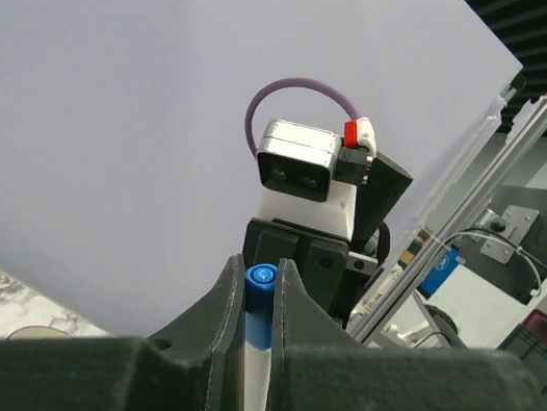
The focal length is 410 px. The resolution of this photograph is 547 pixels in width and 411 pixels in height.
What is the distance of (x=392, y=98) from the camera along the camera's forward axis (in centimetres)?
81.9

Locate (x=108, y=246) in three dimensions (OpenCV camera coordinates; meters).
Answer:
(-0.319, 0.079, 0.792)

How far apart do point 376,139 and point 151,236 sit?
492mm

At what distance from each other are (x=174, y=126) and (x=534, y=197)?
699 millimetres

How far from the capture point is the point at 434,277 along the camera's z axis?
3.513 m

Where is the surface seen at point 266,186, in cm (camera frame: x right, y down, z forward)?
(-0.4, -1.1, 24.4)

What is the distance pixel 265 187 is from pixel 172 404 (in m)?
0.204

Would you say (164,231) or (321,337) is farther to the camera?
(164,231)

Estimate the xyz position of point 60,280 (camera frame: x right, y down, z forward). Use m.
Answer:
(-0.415, 0.146, 0.795)

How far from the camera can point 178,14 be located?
0.729 m

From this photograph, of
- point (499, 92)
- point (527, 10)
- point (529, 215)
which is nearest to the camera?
point (529, 215)

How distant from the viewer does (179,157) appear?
778 millimetres

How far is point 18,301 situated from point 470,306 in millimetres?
3100

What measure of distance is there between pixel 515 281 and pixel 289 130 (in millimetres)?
657

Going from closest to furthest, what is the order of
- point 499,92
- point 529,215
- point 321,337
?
point 321,337 < point 529,215 < point 499,92

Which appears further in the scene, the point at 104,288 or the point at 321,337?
the point at 104,288

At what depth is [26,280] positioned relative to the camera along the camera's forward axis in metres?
0.789

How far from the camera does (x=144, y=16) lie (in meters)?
0.722

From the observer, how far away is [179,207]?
79.5 centimetres

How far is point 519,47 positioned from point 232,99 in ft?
9.845

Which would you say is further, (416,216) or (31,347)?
(416,216)

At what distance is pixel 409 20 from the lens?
0.792m

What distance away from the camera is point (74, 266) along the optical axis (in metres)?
0.794
